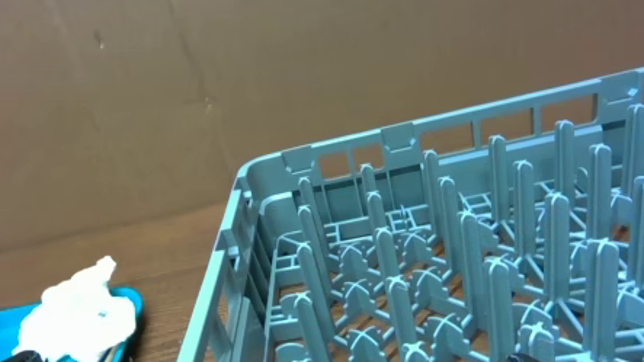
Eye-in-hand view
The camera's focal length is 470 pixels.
Input: ok so the point at <383, 140> and the point at <198, 66>, which one is further away from the camera in this shot
Output: Probably the point at <198, 66>.
Input: How far does the camera sit from the point at <416, 31>?
Output: 55.5 cm or so.
Input: Looking at this photo, is the point at <375, 298> or the point at <146, 26> farther from where the picture was taken?
Output: The more distant is the point at <146, 26>.
Input: The point at <365, 57> closer than 40 cm to the lens?
Output: no
Input: In this picture, how far from the camera is the point at <332, 346>?
Output: The camera is 34.7 cm from the point at <332, 346>.
Input: Based on this photo, what's the distance between the point at <365, 57> and the point at <198, 66>?
Output: Straight line: 19.8 cm.
